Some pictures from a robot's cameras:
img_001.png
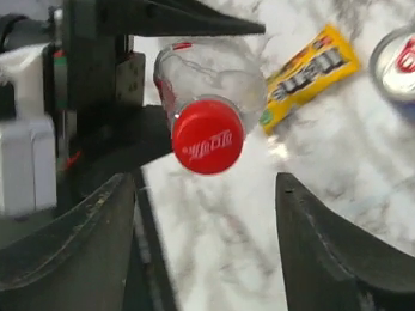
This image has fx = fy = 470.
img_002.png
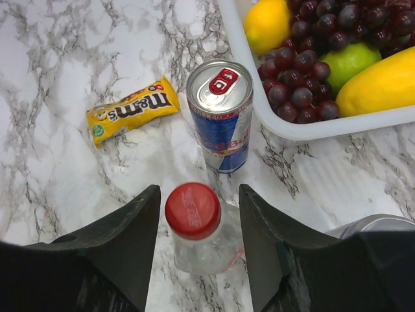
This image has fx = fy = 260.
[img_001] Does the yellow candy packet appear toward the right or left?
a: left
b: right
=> b
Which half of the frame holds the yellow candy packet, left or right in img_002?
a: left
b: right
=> a
